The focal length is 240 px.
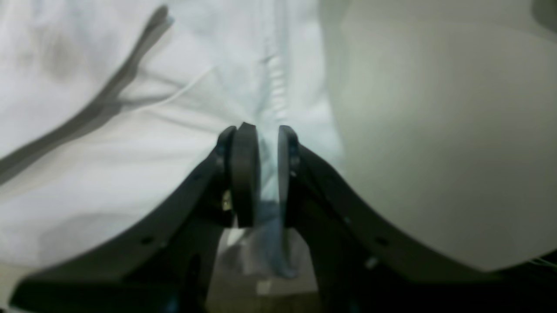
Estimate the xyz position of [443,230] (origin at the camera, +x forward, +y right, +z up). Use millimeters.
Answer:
(151, 104, -47)

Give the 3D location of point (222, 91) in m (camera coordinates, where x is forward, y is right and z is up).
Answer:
(0.127, -0.030, 0.035)

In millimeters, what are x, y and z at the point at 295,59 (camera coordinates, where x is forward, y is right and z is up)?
(129, 9, 53)

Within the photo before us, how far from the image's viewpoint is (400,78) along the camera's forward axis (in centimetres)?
14.3

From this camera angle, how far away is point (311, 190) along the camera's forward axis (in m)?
0.078

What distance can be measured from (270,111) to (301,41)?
4.2cm

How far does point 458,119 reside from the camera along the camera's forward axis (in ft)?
0.486

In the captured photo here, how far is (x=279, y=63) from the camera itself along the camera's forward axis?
12.7cm

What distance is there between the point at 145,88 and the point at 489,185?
216 millimetres

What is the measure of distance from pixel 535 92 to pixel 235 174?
0.200m

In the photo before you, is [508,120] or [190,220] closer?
[190,220]

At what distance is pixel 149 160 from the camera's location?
0.128 meters

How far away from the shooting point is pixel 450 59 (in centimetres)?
14.6

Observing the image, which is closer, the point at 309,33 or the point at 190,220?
the point at 190,220

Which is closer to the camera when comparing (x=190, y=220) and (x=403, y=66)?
(x=190, y=220)

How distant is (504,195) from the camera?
15.4 centimetres

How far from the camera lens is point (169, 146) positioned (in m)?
0.129

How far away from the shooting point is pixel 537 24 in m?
0.150

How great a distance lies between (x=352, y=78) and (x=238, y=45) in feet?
0.222

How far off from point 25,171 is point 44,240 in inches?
1.50

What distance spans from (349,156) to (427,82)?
0.219 feet
